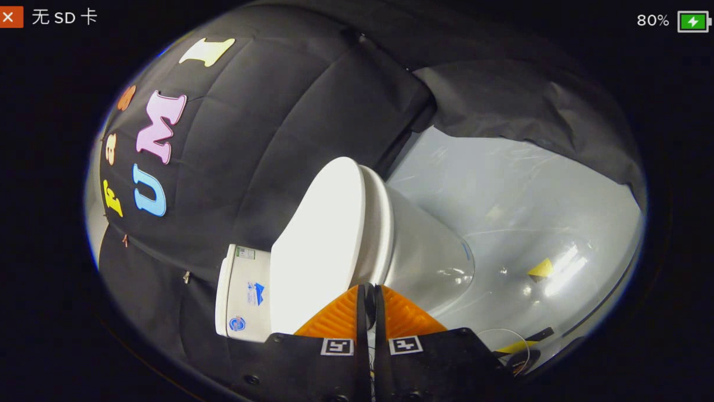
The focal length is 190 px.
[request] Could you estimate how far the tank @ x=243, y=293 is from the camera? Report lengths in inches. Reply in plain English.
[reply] The camera sees the tank @ x=243, y=293 at a depth of 16.2 in.
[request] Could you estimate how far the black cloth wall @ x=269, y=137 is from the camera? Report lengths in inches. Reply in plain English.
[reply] The camera sees the black cloth wall @ x=269, y=137 at a depth of 27.0 in.
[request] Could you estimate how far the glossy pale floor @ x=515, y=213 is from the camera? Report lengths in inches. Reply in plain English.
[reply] The camera sees the glossy pale floor @ x=515, y=213 at a depth of 16.8 in.
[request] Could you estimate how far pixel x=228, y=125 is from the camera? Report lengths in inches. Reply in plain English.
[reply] The camera sees pixel x=228, y=125 at a depth of 22.7 in.
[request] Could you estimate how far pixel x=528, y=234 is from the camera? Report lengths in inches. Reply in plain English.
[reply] The camera sees pixel x=528, y=234 at a depth of 14.4 in.
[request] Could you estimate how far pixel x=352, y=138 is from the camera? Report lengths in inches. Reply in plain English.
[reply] The camera sees pixel x=352, y=138 at a depth of 32.4 in.
